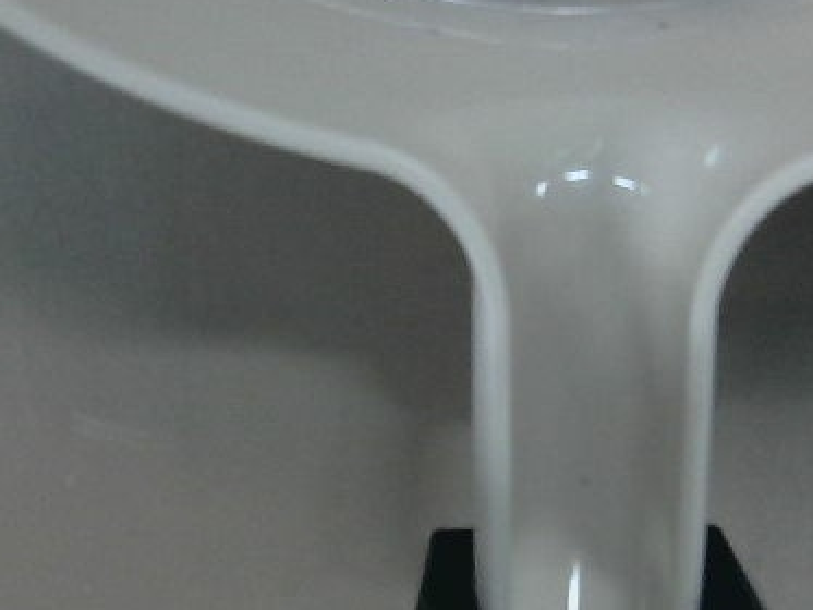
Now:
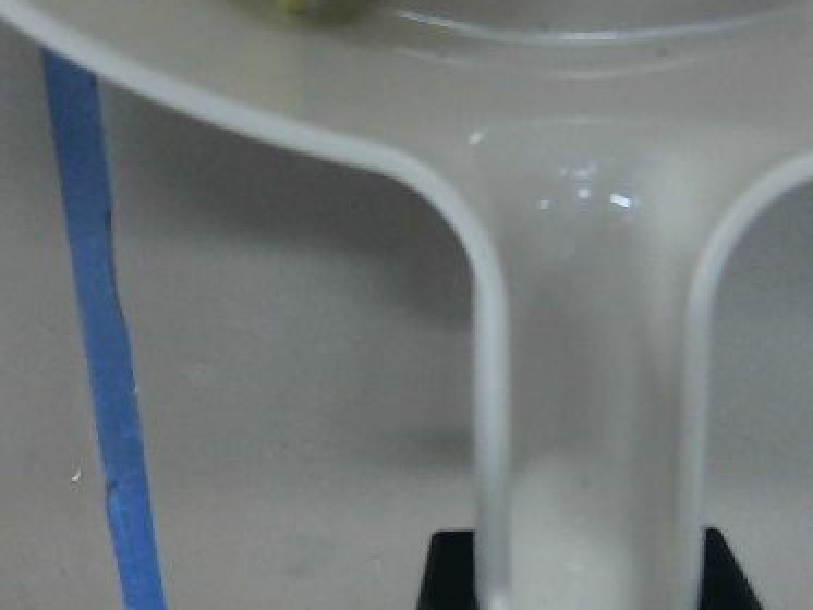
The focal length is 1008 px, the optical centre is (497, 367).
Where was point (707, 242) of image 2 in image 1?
moved
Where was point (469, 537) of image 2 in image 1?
on the gripper
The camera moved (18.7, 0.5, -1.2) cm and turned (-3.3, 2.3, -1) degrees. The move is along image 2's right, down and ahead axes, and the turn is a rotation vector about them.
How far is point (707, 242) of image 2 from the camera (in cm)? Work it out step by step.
Same point in image 1: it moved, so can't triangulate
Depth by eye ≈ 14.1 cm
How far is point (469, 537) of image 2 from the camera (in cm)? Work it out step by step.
Same point in image 1: it moves with the camera, so can't triangulate
Depth by eye ≈ 14.7 cm
